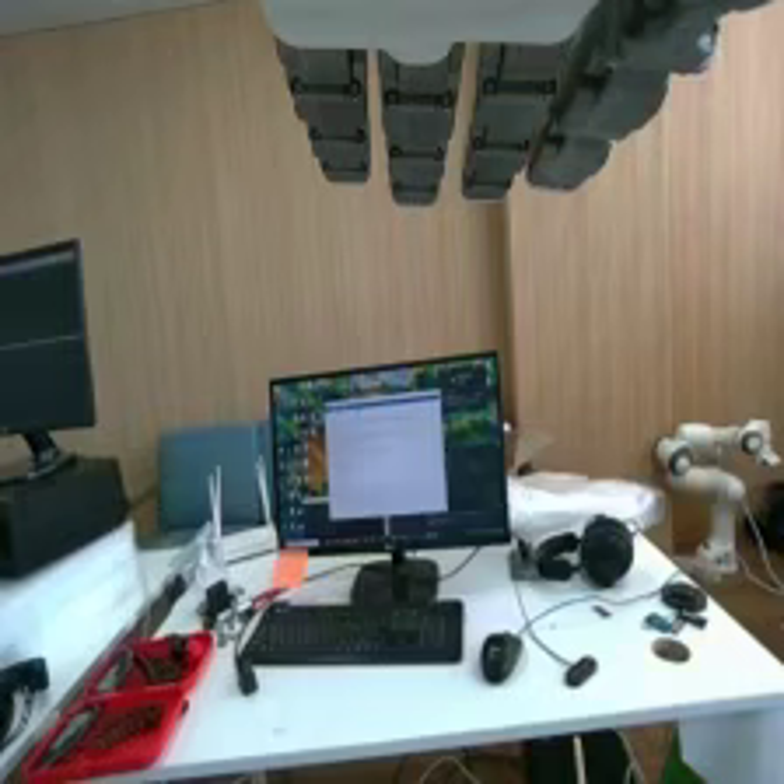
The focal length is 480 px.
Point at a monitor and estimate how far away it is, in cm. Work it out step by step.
Location: (390, 460)
Opposite edges: (274, 483), (501, 469)
Apparent size = √((501 − 274)² + (483 − 469)²) = 227 px
Actual size ≈ 53.2 cm
Depth = focal length × actual size ÷ apparent size = 480 × 53.2 ÷ 227 = 112.5 cm
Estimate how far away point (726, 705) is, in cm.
72.7
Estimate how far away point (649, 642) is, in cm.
85.7
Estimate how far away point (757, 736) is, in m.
0.734
